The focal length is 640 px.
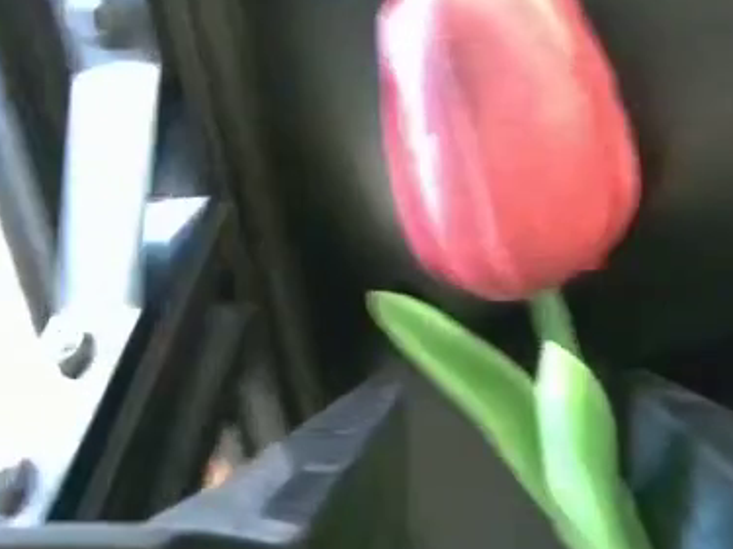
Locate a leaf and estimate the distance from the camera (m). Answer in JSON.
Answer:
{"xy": [462, 366], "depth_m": 0.109}

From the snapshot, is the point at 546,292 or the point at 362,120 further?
the point at 362,120

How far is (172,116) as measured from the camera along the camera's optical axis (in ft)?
0.385

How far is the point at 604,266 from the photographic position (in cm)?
10.5

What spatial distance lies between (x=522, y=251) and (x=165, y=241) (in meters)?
0.062

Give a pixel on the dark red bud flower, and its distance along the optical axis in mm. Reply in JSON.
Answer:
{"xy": [507, 131], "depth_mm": 80}

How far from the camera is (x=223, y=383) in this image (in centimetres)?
11.8

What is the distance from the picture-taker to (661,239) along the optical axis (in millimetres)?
98

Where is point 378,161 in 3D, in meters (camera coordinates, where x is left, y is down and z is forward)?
(-0.003, -0.021, 0.121)

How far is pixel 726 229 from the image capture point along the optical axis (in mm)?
93

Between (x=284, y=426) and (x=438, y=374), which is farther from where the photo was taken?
(x=284, y=426)

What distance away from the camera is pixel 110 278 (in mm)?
109

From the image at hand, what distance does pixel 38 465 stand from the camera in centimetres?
9.6

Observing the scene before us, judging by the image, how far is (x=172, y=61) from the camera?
0.378 ft

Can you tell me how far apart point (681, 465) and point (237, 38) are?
107 millimetres

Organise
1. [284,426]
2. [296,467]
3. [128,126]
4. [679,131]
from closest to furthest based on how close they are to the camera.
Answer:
[296,467] → [679,131] → [128,126] → [284,426]

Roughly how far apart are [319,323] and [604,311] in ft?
0.203

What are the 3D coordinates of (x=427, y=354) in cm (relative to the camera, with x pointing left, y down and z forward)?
(-1.1, 1.4, 11.2)

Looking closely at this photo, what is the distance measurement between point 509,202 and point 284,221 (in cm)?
6.3
